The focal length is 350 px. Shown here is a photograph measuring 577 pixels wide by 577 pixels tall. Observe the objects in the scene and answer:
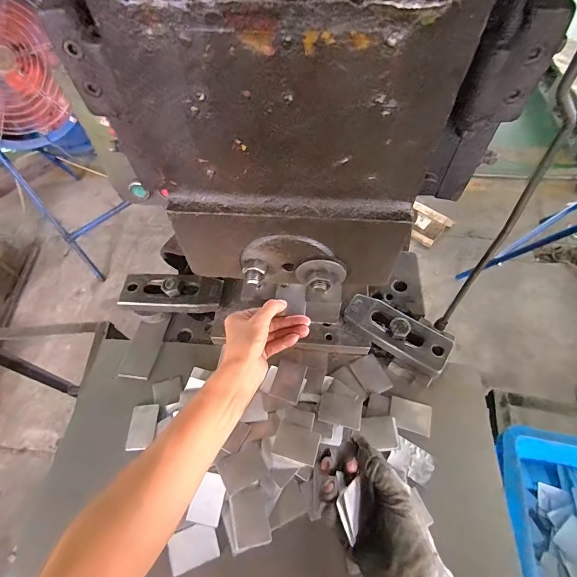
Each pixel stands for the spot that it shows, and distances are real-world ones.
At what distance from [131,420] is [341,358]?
0.267 meters

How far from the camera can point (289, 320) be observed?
1.313ft

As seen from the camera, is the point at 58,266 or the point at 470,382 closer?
the point at 470,382

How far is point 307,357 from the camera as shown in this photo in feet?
1.480

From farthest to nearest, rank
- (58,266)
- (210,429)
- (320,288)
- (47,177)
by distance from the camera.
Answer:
(47,177), (58,266), (210,429), (320,288)

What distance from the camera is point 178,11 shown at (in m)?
0.148

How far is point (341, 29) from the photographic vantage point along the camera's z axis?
5.80 inches

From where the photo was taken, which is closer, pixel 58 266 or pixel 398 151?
pixel 398 151

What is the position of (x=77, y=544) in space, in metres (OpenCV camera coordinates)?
(-0.141, 0.172, 0.236)

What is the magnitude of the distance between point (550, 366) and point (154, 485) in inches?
57.34

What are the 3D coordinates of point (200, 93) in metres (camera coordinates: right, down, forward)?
(-0.044, -0.097, 0.175)

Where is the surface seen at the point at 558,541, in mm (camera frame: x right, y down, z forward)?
(357, 334, 464)

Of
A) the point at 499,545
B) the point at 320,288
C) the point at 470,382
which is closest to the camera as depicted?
the point at 320,288

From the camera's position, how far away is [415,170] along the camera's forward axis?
20.6cm

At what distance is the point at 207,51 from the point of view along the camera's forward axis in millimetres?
159

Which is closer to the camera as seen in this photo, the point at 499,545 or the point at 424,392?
the point at 499,545

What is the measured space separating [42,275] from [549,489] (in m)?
1.916

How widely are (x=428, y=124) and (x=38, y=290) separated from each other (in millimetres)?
1838

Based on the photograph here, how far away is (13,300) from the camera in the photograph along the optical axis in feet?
5.005

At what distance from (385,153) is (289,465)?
33.4 cm

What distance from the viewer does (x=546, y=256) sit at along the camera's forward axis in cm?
157.9

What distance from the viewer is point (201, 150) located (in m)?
0.206

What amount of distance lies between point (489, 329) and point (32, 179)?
242.7 centimetres
